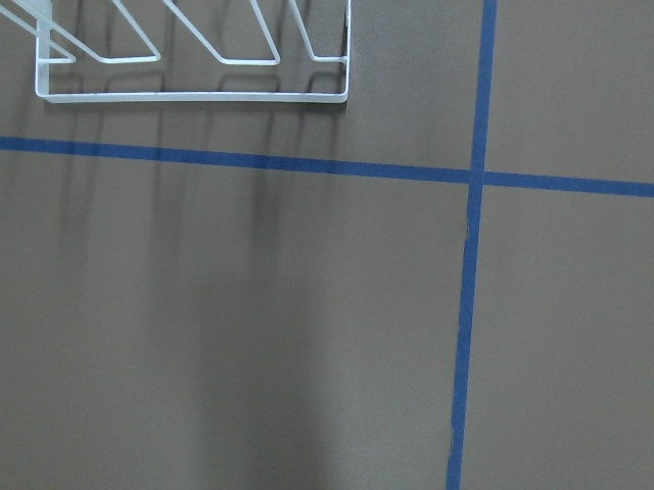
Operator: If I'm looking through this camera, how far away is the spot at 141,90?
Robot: I'd say 13.9 inches.
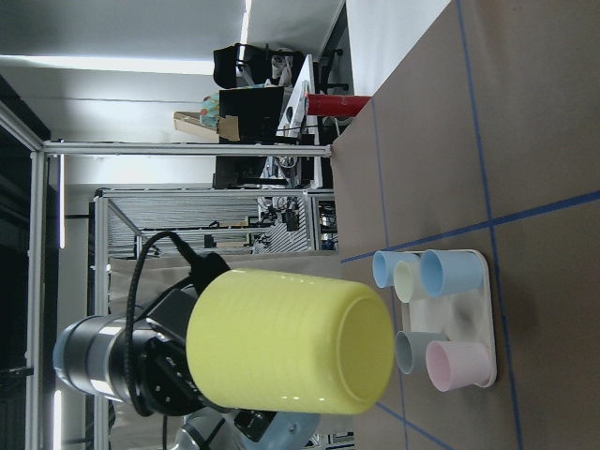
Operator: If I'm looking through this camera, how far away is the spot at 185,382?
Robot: I'd say 12.1 inches.
